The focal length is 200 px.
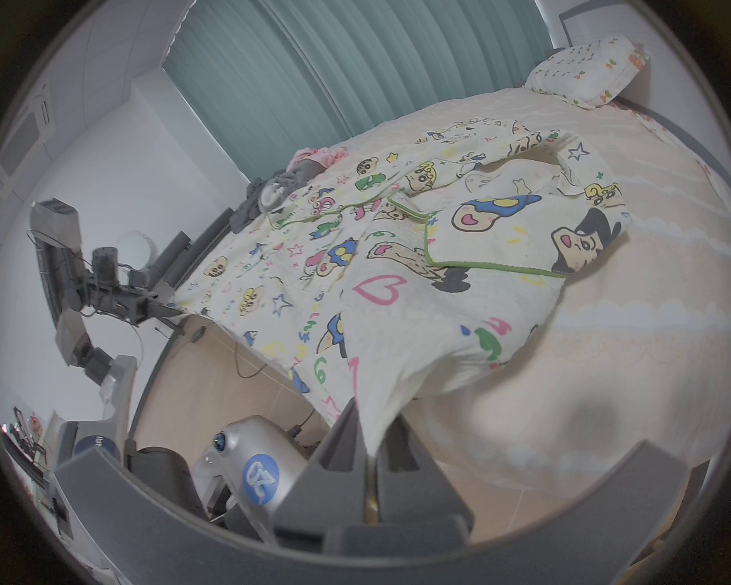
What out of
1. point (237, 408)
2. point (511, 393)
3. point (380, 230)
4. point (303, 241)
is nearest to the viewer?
point (511, 393)

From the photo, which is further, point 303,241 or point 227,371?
point 227,371

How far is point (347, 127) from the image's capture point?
4.515 feet

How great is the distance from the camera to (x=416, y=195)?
0.210 m

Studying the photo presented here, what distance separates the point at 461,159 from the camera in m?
0.199

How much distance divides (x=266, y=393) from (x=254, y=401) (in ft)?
0.276

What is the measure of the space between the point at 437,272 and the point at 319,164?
701 millimetres

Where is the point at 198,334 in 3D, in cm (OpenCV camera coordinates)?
(-148.4, 36.9, 141.4)

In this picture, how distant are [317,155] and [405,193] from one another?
583 mm

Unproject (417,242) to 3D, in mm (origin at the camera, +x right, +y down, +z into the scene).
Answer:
(35, -35, 129)

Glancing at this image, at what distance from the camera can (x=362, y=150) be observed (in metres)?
0.562

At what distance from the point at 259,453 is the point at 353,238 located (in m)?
0.420

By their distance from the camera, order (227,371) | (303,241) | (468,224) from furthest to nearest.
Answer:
(227,371) > (303,241) > (468,224)

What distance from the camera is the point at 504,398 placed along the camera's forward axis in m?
0.073

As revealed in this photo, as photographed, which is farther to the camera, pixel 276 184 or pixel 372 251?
pixel 276 184

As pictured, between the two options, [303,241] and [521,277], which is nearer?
[521,277]

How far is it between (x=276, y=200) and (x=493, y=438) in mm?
648

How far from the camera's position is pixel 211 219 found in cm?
202.7

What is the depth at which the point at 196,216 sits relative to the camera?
187.4 centimetres

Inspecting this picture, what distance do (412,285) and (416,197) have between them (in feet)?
0.529

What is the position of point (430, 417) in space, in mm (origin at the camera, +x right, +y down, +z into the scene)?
(34, 64, 89)

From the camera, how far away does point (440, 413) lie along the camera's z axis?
3.42 inches

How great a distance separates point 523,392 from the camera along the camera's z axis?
0.226 ft
